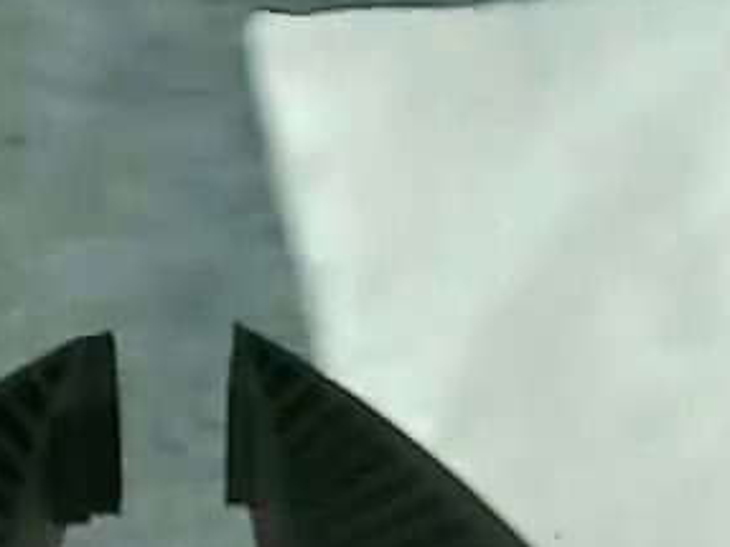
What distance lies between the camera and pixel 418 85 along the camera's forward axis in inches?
10.12

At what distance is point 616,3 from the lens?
10.36 inches

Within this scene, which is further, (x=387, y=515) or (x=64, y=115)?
(x=64, y=115)

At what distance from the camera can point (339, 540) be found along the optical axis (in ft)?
0.329

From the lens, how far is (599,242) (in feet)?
0.855

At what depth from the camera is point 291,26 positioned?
0.846 feet

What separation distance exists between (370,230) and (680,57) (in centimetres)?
7.8

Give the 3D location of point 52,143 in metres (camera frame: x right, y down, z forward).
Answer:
(-0.072, -0.030, 0.257)

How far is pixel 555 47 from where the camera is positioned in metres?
0.260

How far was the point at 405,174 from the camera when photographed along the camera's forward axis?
258 mm

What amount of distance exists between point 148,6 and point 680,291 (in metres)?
0.133

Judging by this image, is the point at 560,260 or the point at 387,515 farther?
the point at 560,260

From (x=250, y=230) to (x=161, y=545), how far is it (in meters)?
0.075

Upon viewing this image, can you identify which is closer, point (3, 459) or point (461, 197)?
point (3, 459)

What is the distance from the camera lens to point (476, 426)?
0.848ft

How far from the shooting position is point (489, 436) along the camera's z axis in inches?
10.20

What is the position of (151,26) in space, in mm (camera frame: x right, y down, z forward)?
(-48, -57, 257)

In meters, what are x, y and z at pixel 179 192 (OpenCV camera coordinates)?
(-0.042, -0.018, 0.260)

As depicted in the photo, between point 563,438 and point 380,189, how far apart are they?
6.6 centimetres

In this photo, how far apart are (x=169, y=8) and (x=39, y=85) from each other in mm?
35

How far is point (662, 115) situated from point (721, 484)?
0.080m
